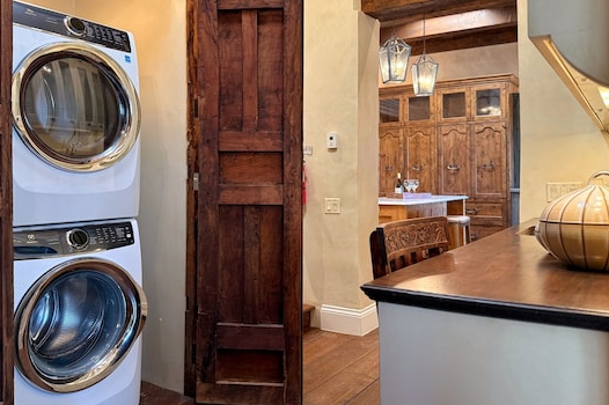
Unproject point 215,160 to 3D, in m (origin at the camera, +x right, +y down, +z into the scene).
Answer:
(-0.43, -0.21, 2.36)

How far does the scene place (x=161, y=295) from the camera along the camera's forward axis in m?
2.58

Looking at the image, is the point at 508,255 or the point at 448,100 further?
the point at 448,100

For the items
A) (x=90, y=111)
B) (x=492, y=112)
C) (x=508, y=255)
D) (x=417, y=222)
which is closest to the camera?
(x=508, y=255)

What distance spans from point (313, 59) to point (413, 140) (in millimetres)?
3730

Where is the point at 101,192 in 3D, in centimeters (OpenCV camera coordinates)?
(-87, -4, 206)

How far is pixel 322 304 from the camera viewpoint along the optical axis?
3.59 meters

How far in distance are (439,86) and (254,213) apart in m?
5.15

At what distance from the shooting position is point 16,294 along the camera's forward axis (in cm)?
171

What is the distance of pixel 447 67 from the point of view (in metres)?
7.47

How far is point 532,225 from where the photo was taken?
7.97 ft

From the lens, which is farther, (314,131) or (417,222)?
(314,131)

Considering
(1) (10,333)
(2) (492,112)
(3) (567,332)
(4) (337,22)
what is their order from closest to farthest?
(3) (567,332), (1) (10,333), (4) (337,22), (2) (492,112)

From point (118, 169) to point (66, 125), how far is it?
28 cm

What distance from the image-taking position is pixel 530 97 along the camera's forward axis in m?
2.80

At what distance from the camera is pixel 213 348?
7.83ft

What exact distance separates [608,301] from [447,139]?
6083 mm

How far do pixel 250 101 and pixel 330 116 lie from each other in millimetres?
1247

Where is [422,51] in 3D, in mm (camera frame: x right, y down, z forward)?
(1593, -2056, 6683)

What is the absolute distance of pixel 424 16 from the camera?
4.16m

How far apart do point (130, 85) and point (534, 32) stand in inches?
71.5

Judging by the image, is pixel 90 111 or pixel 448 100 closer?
pixel 90 111

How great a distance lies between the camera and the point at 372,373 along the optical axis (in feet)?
9.14
